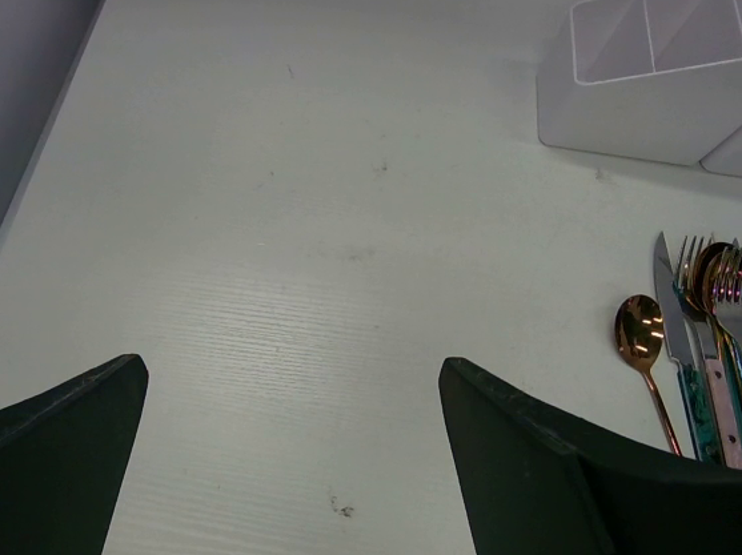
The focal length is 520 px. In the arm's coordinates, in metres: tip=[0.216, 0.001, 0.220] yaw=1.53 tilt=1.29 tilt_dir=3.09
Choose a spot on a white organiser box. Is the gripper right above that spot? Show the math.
White organiser box: at (641, 80)
Going straight down, the gripper lands at: (286, 460)
Error right in the picture ≈ 0.254 m
Error up in the picture ≈ 0.262 m
Picture right, in the arm's axes = (cos(yaw), sin(yaw)) = (cos(1.53), sin(1.53)) = (0.041, 0.999)
Picture up, in the arm's axes = (-sin(yaw), cos(yaw)) = (-0.999, 0.041)
Move = error right × picture right + error up × picture up = 0.254 × (0.041, 0.999) + 0.262 × (-0.999, 0.041) = (-0.251, 0.264) m
New position = tip + move = (0.216, 0.001) + (-0.251, 0.264) = (-0.035, 0.265) m
Length of the move = √((-0.251)² + 0.264²) = 0.364 m
Lined up (within 0.02 m)? 0.364 ≥ 0.02, so no
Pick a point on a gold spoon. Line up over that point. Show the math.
Gold spoon: at (638, 332)
Going straight down, the gripper lands at: (286, 460)
Error right in the picture ≈ 0.249 m
Error up in the picture ≈ 0.088 m
Picture right, in the arm's axes = (cos(yaw), sin(yaw)) = (cos(1.53), sin(1.53)) = (0.041, 0.999)
Picture up, in the arm's axes = (-sin(yaw), cos(yaw)) = (-0.999, 0.041)
Move = error right × picture right + error up × picture up = 0.249 × (0.041, 0.999) + 0.088 × (-0.999, 0.041) = (-0.078, 0.252) m
New position = tip + move = (0.216, 0.001) + (-0.078, 0.252) = (0.138, 0.253) m
Length of the move = √((-0.078)² + 0.252²) = 0.264 m
Lined up before the move (within 0.02 m)? 0.264 ≥ 0.02, so no
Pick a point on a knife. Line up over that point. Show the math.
Knife: at (692, 382)
Going straight down, the gripper lands at: (286, 460)
Error right in the picture ≈ 0.291 m
Error up in the picture ≈ 0.056 m
Picture right, in the arm's axes = (cos(yaw), sin(yaw)) = (cos(1.53), sin(1.53)) = (0.041, 0.999)
Picture up, in the arm's axes = (-sin(yaw), cos(yaw)) = (-0.999, 0.041)
Move = error right × picture right + error up × picture up = 0.291 × (0.041, 0.999) + 0.056 × (-0.999, 0.041) = (-0.044, 0.293) m
New position = tip + move = (0.216, 0.001) + (-0.044, 0.293) = (0.172, 0.294) m
Length of the move = √((-0.044)² + 0.293²) = 0.296 m
Lined up before the move (within 0.02 m)? 0.296 ≥ 0.02, so no
